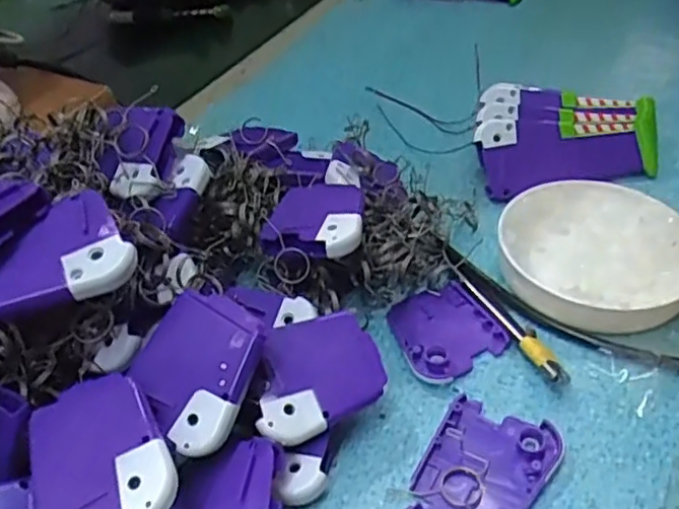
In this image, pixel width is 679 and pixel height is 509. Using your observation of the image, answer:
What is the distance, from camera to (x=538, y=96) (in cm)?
46.4

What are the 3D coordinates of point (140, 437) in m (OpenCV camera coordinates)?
(-0.078, 0.072, 0.258)

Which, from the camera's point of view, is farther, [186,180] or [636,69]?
[636,69]

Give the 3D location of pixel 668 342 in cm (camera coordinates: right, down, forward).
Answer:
(16.8, 4.5, 33.7)

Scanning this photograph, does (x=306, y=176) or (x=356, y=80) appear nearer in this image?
(x=306, y=176)

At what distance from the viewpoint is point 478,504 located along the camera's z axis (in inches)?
11.26

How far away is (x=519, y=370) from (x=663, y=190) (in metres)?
0.186

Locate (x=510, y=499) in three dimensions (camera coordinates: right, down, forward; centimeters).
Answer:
(7.4, 10.6, 28.6)

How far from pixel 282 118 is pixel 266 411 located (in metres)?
0.316

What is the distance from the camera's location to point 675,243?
1.179 feet

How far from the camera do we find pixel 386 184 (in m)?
0.403

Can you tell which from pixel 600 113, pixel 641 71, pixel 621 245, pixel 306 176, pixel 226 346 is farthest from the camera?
pixel 641 71

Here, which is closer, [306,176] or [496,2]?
[306,176]

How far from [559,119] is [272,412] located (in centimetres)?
28.5

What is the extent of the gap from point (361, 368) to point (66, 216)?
0.481 feet

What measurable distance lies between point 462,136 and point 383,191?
110mm

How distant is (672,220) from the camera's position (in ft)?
1.211

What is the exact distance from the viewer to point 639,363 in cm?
32.5

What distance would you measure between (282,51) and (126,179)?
33.2cm

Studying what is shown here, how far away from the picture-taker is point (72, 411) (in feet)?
0.886

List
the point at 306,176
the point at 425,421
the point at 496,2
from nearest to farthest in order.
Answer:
1. the point at 425,421
2. the point at 306,176
3. the point at 496,2

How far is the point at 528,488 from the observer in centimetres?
28.8

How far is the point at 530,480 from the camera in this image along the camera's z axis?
0.289 meters
